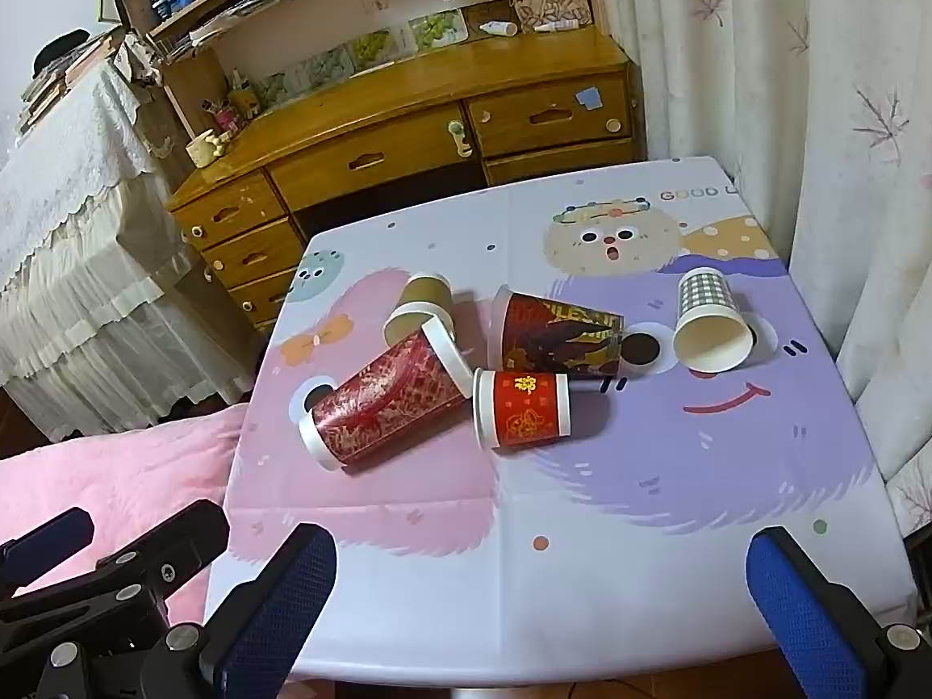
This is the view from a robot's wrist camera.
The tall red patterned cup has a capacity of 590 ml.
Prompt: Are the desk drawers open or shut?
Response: Shut

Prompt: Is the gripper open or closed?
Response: The gripper is open.

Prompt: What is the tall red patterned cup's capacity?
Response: Its capacity is 590 ml.

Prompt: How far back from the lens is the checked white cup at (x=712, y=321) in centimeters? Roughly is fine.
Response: 50

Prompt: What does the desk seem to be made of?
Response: Varnished wood

